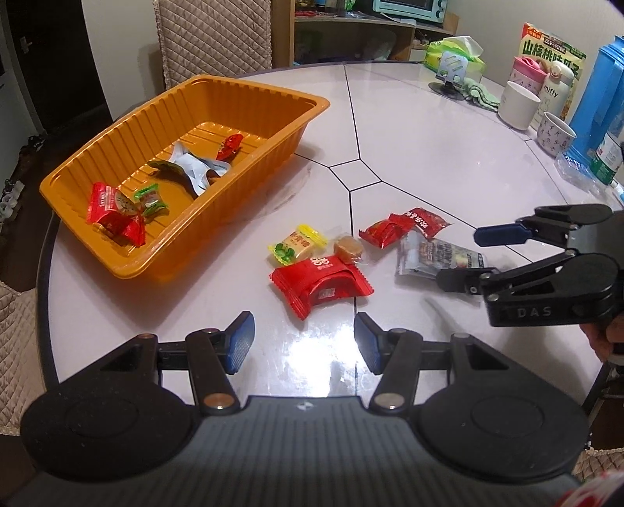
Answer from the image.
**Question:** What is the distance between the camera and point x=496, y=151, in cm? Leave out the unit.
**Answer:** 39.1

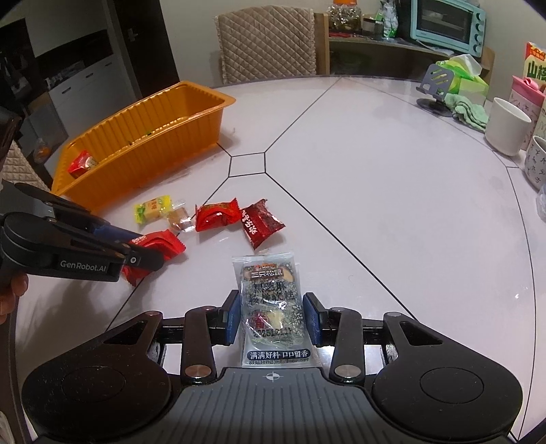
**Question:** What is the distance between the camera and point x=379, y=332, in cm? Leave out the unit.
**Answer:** 8.4

